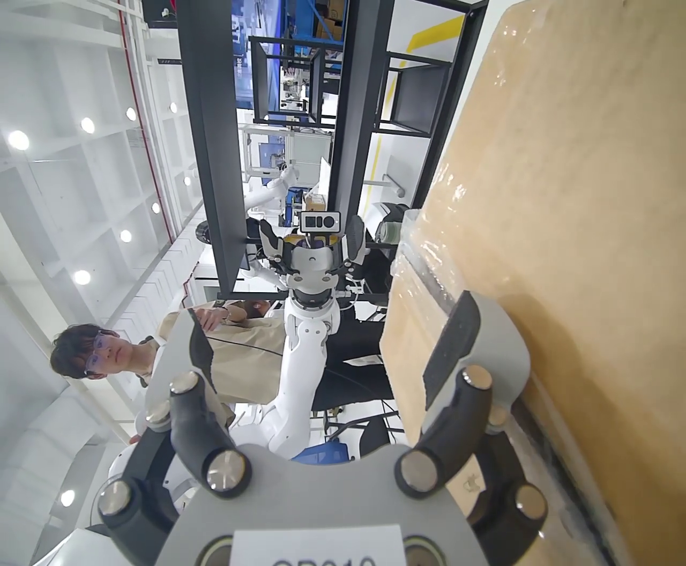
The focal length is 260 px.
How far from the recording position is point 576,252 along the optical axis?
2.97 inches

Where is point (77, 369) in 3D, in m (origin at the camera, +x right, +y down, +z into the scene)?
(-0.942, 0.318, 0.888)

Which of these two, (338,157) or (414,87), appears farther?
(414,87)

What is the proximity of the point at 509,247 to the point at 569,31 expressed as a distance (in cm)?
7.7

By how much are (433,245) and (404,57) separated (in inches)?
59.12

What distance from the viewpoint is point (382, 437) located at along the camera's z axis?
3.768 feet

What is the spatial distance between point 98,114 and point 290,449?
5399 millimetres

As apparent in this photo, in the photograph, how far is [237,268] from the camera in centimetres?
78.2

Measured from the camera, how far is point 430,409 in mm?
73

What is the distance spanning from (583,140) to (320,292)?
0.328 meters

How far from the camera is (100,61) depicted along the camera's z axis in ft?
11.095

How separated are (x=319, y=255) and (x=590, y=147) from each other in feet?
0.963

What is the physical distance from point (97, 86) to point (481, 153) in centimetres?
566.5

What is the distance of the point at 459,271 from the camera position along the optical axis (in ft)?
0.423

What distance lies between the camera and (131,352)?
0.991 meters

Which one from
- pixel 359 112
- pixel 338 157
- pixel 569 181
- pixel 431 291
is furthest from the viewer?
pixel 338 157

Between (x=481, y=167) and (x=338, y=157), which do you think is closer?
(x=481, y=167)

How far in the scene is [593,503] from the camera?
0.066 meters

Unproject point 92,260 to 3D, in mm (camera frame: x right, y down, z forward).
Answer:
(-3645, -308, 3682)

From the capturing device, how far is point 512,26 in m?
0.098

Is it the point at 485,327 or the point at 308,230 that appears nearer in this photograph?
the point at 485,327

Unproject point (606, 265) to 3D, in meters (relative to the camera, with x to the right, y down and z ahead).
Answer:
(0.075, -0.004, 0.067)

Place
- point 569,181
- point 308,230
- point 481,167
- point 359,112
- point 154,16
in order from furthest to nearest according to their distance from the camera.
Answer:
point 154,16 → point 359,112 → point 308,230 → point 481,167 → point 569,181
